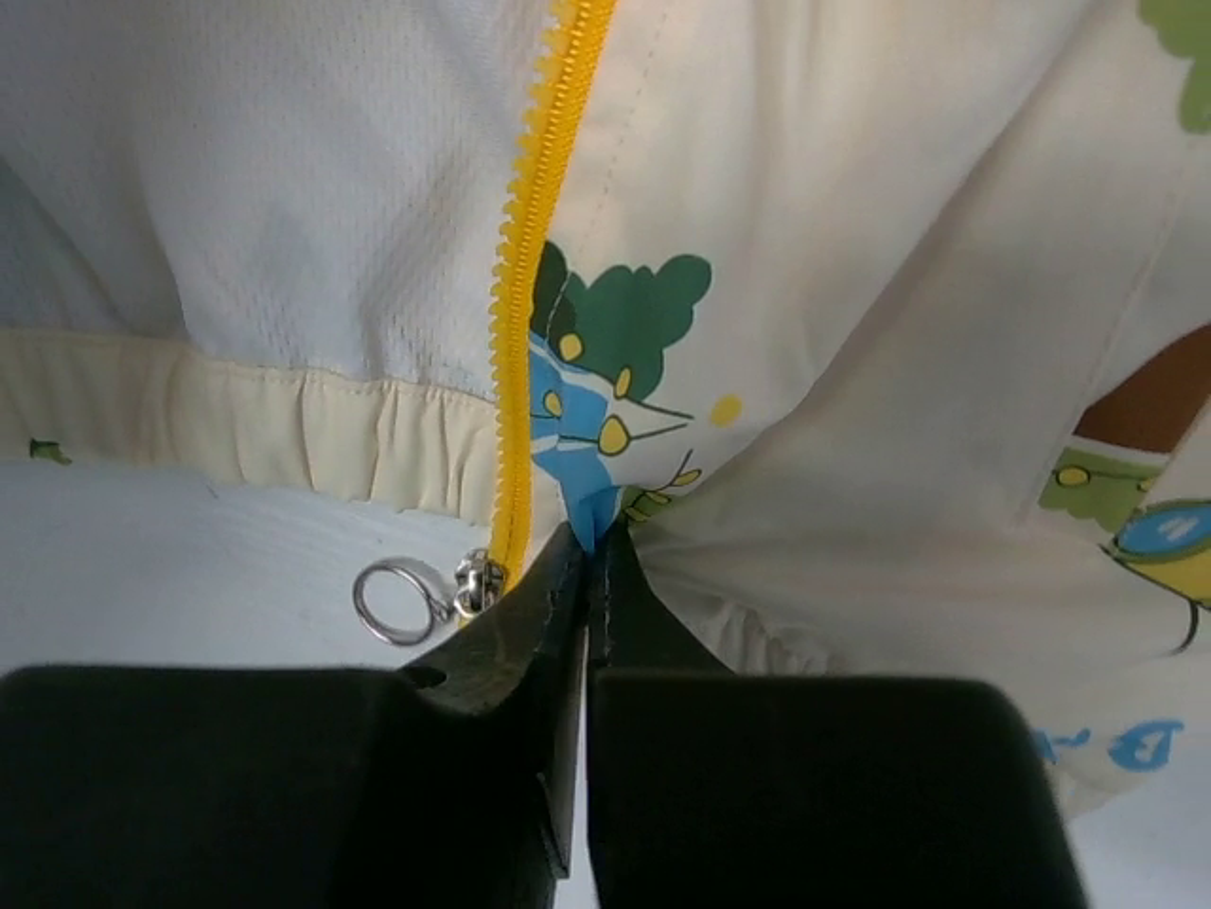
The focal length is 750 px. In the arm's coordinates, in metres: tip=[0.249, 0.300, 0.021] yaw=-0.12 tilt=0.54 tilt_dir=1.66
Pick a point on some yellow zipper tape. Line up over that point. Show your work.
Yellow zipper tape: pixel (534, 247)
Going straight down, the gripper lands at: (594, 543)
Error right in the picture ~ -0.007 m
Error up in the picture ~ 0.058 m
Picture right, in the arm's axes = (cos(yaw), sin(yaw)) = (cos(-0.12), sin(-0.12)) = (0.993, -0.120)
Picture up, in the arm's axes = (-sin(yaw), cos(yaw)) = (0.120, 0.993)
Move = error right * picture right + error up * picture up = -0.007 * (0.993, -0.120) + 0.058 * (0.120, 0.993) = (0.000, 0.058) m
Target = tip + move = (0.249, 0.300) + (0.000, 0.058) = (0.249, 0.358) m
Length of the move = sqrt(0.000**2 + 0.058**2) = 0.058 m
Lined up already (within 0.02 m)? 0.058 >= 0.02, so no
